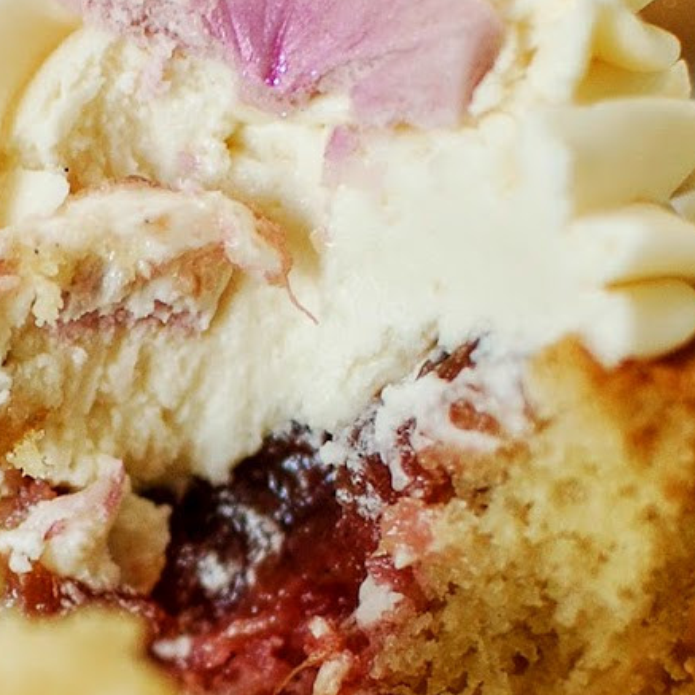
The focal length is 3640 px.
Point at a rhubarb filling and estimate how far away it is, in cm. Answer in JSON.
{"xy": [298, 552], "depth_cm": 25.5}
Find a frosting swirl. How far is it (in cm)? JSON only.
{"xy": [256, 199], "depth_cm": 24.9}
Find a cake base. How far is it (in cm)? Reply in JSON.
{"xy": [436, 543], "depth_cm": 25.1}
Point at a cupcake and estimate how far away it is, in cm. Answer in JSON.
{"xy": [282, 306], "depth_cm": 25.0}
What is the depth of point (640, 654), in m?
0.253
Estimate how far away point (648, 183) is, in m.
0.244
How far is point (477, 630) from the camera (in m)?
0.255
